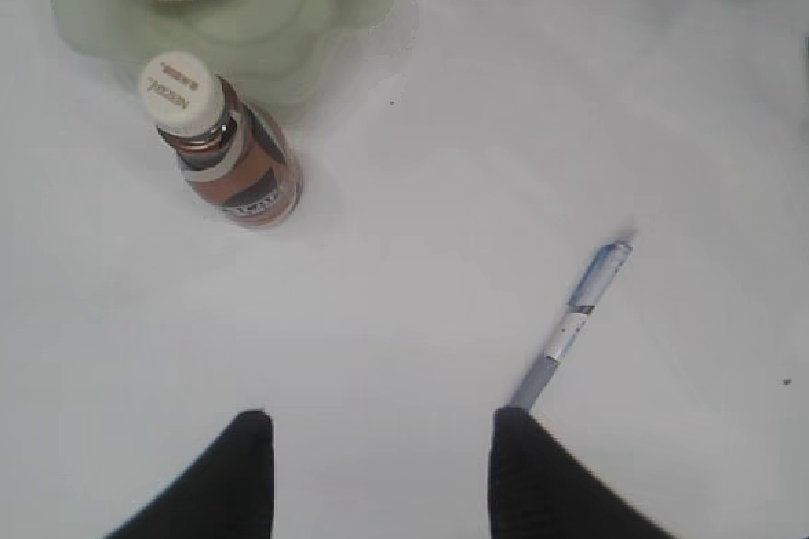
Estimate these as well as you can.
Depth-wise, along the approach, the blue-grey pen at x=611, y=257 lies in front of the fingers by 29 cm.
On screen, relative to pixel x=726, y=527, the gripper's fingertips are higher.
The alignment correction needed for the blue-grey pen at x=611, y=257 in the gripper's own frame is 14 cm right and 6 cm down.
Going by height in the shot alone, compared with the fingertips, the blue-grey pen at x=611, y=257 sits higher.
